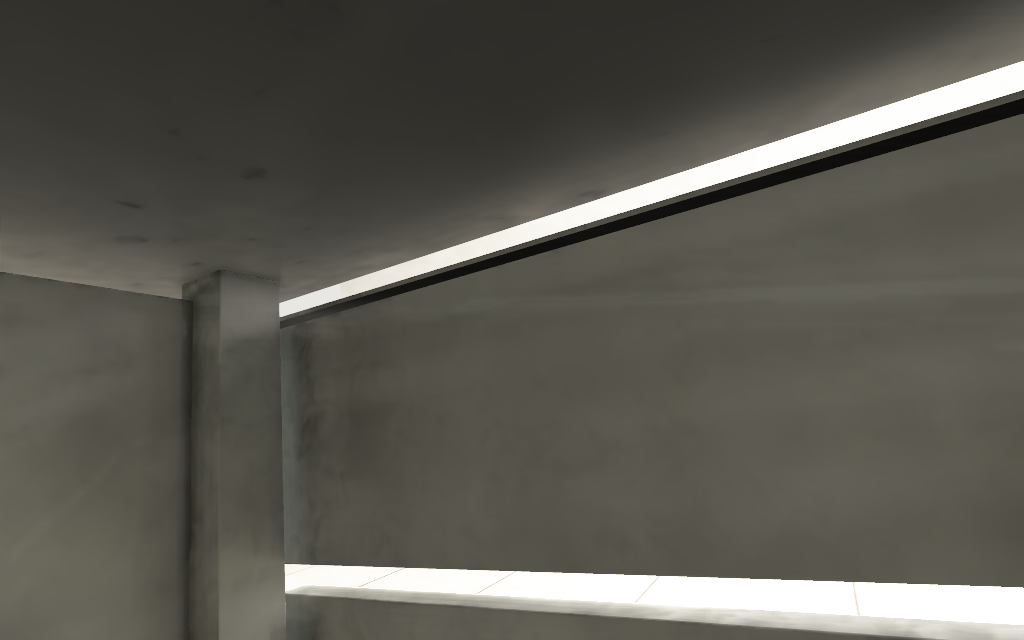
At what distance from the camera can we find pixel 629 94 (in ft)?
0.922

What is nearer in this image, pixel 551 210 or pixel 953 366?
pixel 953 366

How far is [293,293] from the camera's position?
55.8 cm

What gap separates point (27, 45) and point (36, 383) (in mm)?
266

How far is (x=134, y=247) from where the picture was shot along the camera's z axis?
40.1 cm

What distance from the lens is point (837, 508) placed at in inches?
11.36

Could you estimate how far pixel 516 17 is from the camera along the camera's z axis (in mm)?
220

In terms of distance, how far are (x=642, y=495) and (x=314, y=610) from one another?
0.325 meters

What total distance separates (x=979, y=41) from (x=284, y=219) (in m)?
0.423

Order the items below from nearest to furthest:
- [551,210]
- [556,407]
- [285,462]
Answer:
1. [556,407]
2. [551,210]
3. [285,462]

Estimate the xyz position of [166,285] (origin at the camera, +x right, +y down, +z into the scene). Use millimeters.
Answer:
(-320, -32, 491)

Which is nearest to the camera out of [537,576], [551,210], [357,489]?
[551,210]

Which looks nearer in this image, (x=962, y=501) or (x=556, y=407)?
(x=962, y=501)

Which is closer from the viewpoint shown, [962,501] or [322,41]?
[322,41]

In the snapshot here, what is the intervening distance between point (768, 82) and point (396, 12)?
198mm

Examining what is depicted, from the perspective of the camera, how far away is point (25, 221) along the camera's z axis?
0.343 m

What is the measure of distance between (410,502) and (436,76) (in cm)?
32.5

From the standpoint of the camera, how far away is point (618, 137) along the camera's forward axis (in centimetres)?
32.3

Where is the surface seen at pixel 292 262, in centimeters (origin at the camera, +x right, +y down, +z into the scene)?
(-19.4, -5.1, 46.9)

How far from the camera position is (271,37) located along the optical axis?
216 millimetres

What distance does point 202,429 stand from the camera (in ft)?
1.466

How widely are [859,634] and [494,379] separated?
10.37 inches

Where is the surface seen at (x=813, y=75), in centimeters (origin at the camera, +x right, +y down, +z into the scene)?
(16.1, -13.0, 28.3)
